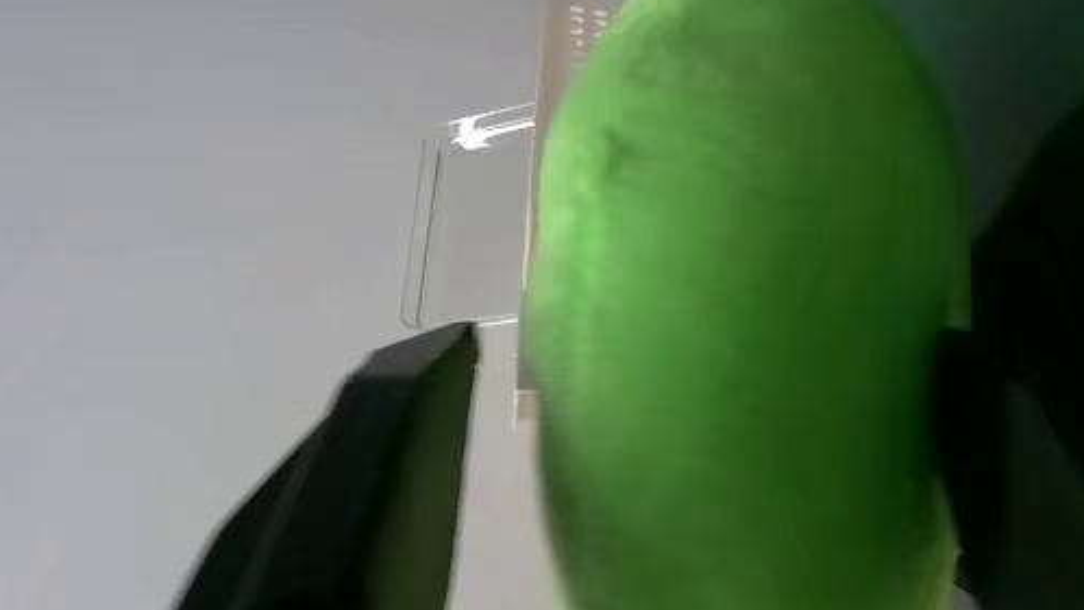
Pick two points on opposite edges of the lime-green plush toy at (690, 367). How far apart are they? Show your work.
Actual size ≈ 4.2 cm
Opposite edges: (528, 361), (930, 378)
Size in pixels = √((930 − 528)² + (378 − 361)²) = 402 px
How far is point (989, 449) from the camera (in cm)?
8.2
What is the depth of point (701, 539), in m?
0.082
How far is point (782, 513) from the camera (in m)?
0.082
